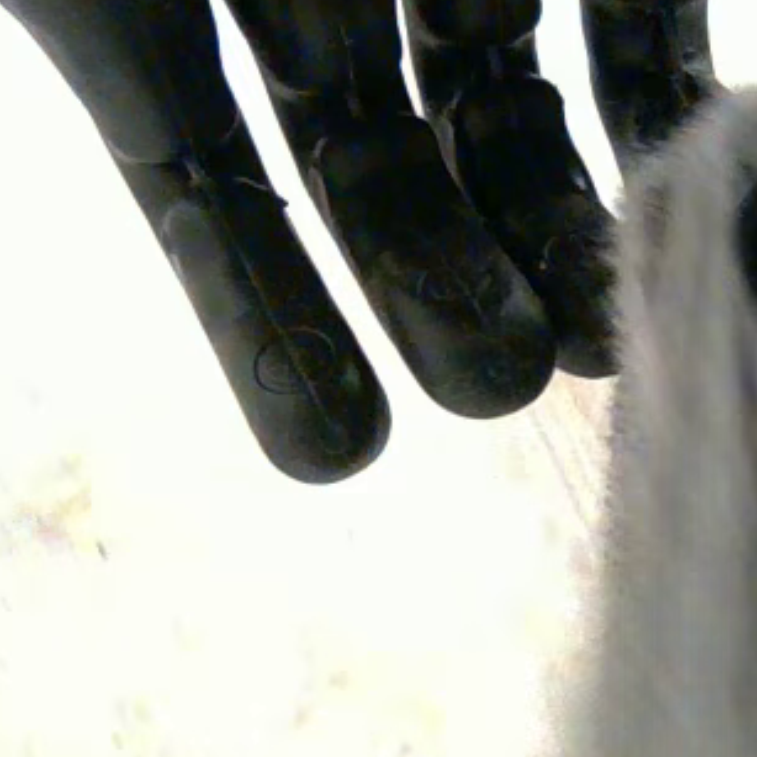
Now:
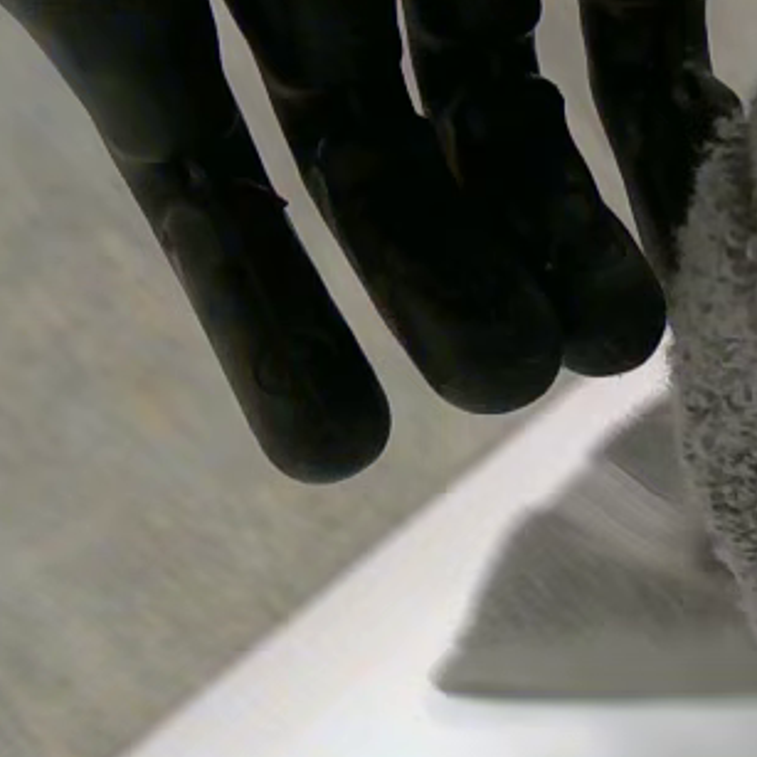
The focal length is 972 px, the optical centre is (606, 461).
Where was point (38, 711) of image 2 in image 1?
out of view
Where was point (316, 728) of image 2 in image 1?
out of view
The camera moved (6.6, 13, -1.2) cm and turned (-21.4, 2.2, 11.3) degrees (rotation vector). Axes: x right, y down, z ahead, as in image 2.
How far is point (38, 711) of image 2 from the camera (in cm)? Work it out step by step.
Same point in image 1: out of view, so can't triangulate
Depth ≈ 54.8 cm
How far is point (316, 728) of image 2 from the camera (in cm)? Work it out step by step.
Same point in image 1: out of view, so can't triangulate
Depth ≈ 45.4 cm
